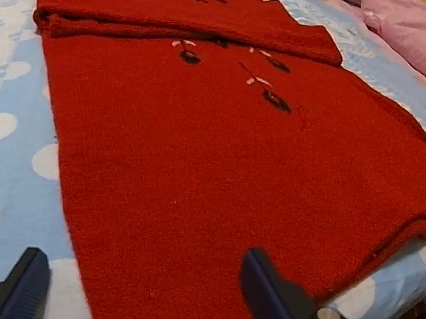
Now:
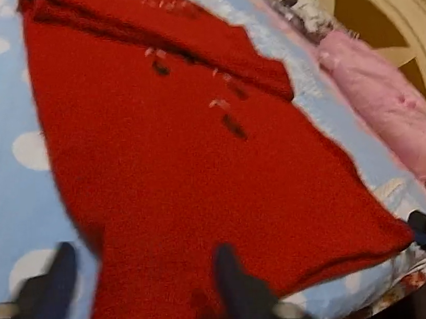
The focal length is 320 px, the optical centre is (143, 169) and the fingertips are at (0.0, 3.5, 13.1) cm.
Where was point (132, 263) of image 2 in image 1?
[159, 264]
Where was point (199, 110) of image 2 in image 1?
[234, 91]
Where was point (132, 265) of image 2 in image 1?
[160, 266]
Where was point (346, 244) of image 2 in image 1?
[416, 212]
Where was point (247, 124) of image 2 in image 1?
[291, 97]
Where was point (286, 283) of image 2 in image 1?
[347, 267]
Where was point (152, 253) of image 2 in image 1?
[183, 250]
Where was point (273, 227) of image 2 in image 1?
[328, 203]
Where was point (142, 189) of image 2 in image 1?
[168, 183]
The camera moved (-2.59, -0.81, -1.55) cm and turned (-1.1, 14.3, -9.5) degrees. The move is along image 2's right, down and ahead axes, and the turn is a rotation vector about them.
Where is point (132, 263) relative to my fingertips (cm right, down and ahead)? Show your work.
In image 1: (159, 264)
Lens distortion: small
Without the rotation = (159, 264) rotated by (1.1, -14.3, 9.5) degrees = (63, 254)
Parallax in x = 63 - 132 = -69 px
Pixels from centre = 63 - 143 = -80 px
Depth = (focal length * move right - pixels from centre * move ahead) / parallax = (320 * (-2.59) - (-80) * (-1.55)) / (-69) = (-828.8 - 124) / (-69) = -952.8 / (-69) = 13.8 cm
Right of the camera = (x - centre x) * depth / focal length = (132 - 143) * 13.8 / 320 = -0.5 cm
Down from the camera = (y - centre y) * depth / focal length = (263 - 169) * 13.8 / 320 = 4.1 cm
Offset = (right, down, depth) - fingertips = (-0.5, 4.1, 13.8) - (0.0, 3.5, 13.1) = (-0.5, 0.6, 0.7) cm
Between the fingers? maybe
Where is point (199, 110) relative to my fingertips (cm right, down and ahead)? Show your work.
In image 1: (234, 91)
Lens distortion: too large to triangulate
Estimated depth ≈ 25.7 cm
Right of the camera = (x - centre x) * depth / focal length = (199 - 143) * 25.7 / 320 = 4.5 cm
Down from the camera = (y - centre y) * depth / focal length = (110 - 169) * 25.7 / 320 = -4.7 cm
Offset = (right, down, depth) - fingertips = (4.5, -4.7, 25.7) - (0.0, 3.5, 13.1) = (4.5, -8.2, 12.6) cm
Between the fingers? no
